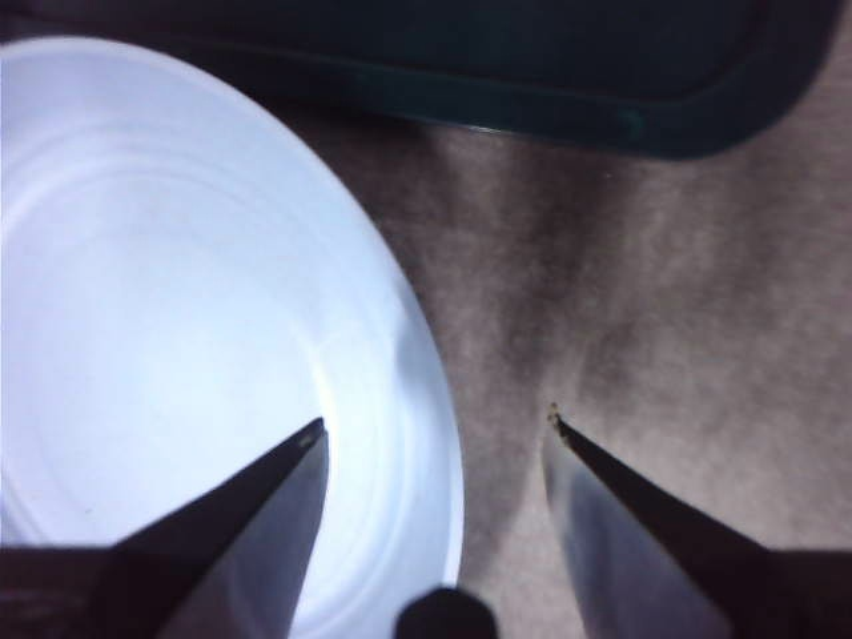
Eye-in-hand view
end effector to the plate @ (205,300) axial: 4 centimeters.
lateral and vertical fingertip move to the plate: Left by 6 centimeters, up by 2 centimeters.
